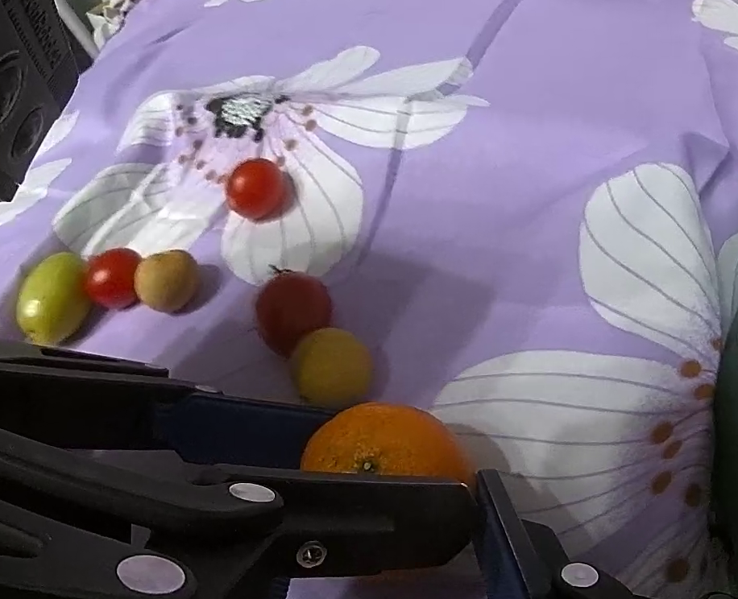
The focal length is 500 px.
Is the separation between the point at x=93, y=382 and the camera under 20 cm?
yes
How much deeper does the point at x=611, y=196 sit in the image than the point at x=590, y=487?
5.6 cm
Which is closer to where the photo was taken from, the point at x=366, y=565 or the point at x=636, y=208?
the point at x=366, y=565
